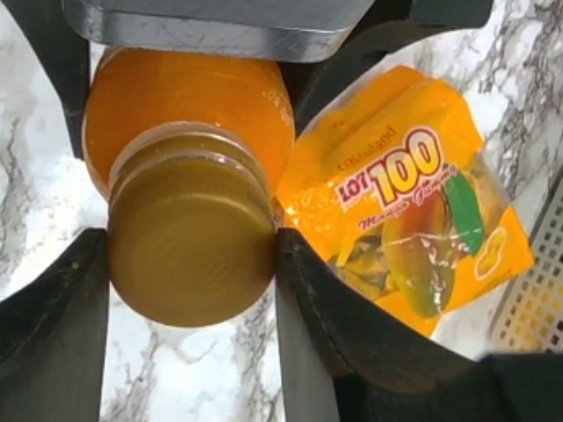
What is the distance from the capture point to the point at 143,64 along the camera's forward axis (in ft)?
0.55

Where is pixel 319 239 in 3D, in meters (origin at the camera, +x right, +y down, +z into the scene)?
(0.022, 0.016, 0.390)

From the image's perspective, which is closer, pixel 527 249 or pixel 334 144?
pixel 334 144

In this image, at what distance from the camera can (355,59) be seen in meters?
0.18

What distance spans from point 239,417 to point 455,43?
30.9 centimetres

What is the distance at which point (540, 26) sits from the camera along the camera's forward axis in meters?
0.48

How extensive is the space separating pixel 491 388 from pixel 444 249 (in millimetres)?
382

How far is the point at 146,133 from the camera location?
0.16 meters

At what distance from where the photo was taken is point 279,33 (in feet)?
0.28

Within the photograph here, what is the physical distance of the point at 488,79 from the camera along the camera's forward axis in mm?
477

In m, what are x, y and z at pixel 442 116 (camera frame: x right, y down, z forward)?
(0.094, -0.056, 0.385)

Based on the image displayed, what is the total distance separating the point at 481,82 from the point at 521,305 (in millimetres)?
172

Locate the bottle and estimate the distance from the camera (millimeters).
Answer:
(182, 98), 162 millimeters

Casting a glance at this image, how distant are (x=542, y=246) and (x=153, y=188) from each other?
1.450 ft

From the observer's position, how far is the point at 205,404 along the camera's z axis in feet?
1.52

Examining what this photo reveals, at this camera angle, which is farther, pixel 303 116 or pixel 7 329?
pixel 303 116

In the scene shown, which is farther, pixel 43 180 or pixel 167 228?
pixel 43 180

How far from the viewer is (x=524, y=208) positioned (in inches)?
20.66
